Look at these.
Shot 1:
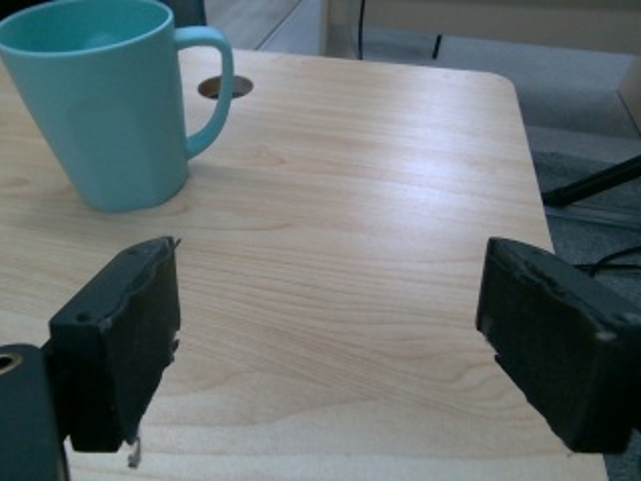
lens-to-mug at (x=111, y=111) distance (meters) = 0.209
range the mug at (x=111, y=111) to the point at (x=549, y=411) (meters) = 0.216
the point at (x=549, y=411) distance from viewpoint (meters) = 0.078
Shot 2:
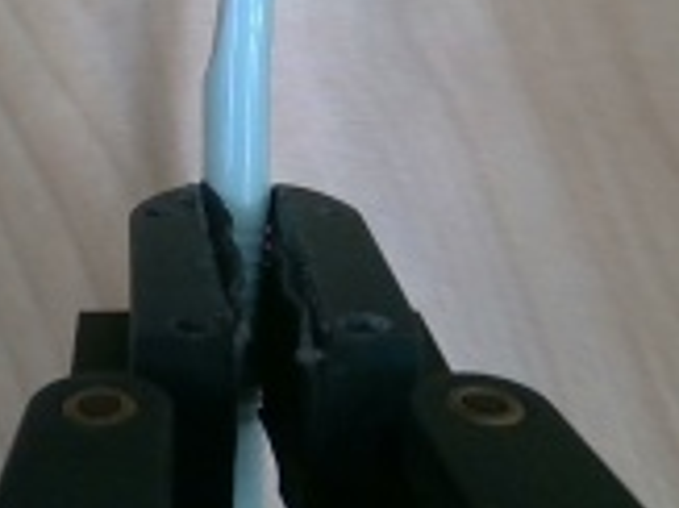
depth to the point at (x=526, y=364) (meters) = 0.155
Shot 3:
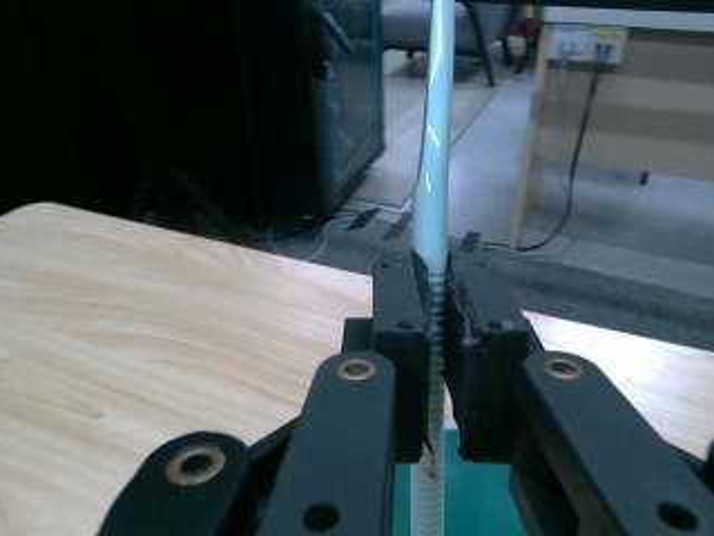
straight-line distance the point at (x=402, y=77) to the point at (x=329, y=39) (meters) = 1.969
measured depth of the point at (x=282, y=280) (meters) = 0.413
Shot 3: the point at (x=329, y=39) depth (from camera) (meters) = 1.381
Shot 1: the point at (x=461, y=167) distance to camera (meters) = 0.305
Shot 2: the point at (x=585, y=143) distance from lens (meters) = 0.156
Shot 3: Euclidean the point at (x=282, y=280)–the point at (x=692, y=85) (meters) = 1.138
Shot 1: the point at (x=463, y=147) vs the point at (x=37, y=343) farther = point at (x=463, y=147)
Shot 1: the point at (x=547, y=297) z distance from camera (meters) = 0.077
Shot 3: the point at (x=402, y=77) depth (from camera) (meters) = 3.209
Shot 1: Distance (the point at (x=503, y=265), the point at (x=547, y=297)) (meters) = 0.013
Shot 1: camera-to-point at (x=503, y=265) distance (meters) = 0.089
